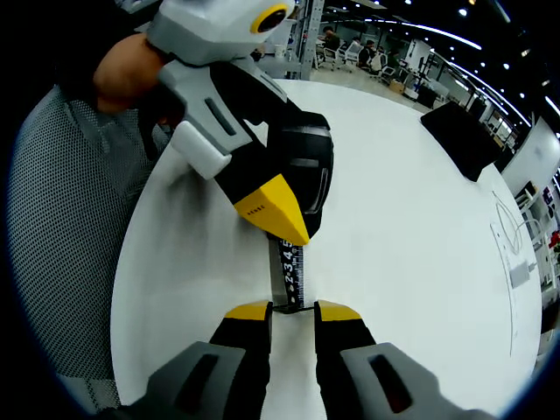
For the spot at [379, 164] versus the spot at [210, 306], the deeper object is the spot at [379, 164].
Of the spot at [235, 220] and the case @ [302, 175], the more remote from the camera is the spot at [235, 220].
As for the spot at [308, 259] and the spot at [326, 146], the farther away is the spot at [308, 259].
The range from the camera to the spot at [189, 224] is 15.3 cm.
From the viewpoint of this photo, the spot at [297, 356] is 10.4 cm away.
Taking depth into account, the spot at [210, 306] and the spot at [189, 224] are 7.6 cm apart.
